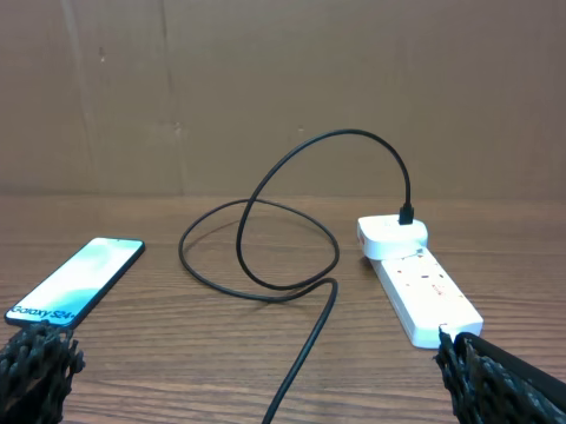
Q1. Please tell me the depth of the surface at (486, 289) as seen from the camera. Report lengths in centimetres.
A1. Relative to the camera, the surface at (486, 289) sits at a depth of 41.3 centimeters.

Q2. How far is the surface at (402, 92) from where the picture was taken in centimetres?
A2. The photo places the surface at (402, 92) at a depth of 56.4 centimeters.

Q3. Need depth of the surface at (564, 150) from the camera. Report lengths in centimetres.
A3. The z-distance from the camera to the surface at (564, 150) is 59.7 centimeters.

Q4. Tell me the distance from the viewpoint to the surface at (500, 243). Report lengths in centimetres.
A4. From where the picture was taken, the surface at (500, 243) is about 50.0 centimeters away.

